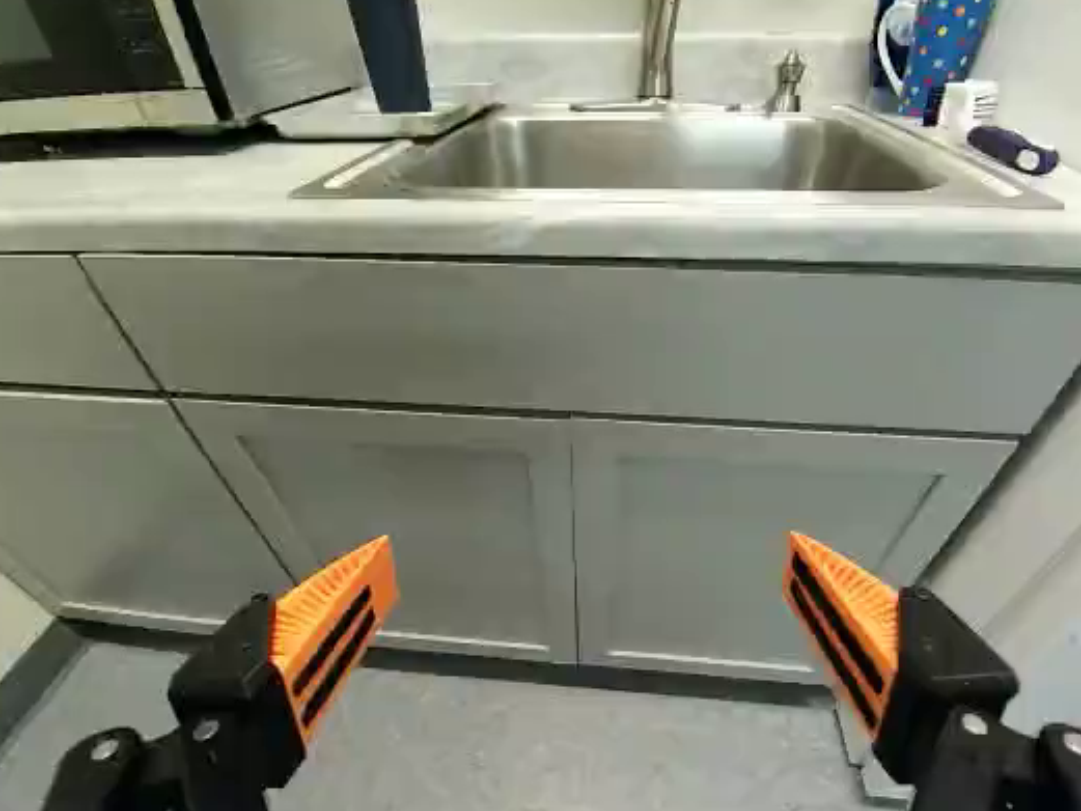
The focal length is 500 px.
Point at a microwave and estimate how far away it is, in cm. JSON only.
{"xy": [279, 15], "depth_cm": 60.3}
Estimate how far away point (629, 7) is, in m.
0.77
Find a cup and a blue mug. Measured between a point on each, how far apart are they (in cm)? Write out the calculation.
Cup: at (386, 36), depth ~ 60.5 cm
Blue mug: at (945, 48), depth ~ 61.3 cm
Offset across the image ~ 70.4 cm
Depth offset = 61.3 - 60.5 = 0.8 cm
Total distance = sqrt(offset across the image**2 + depth offset**2) = sqrt(70.4**2 + 0.8**2) = 70.4 cm
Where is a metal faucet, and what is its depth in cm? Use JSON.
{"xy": [667, 5], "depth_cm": 63.9}
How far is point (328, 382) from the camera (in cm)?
50.9
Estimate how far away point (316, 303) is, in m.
0.45
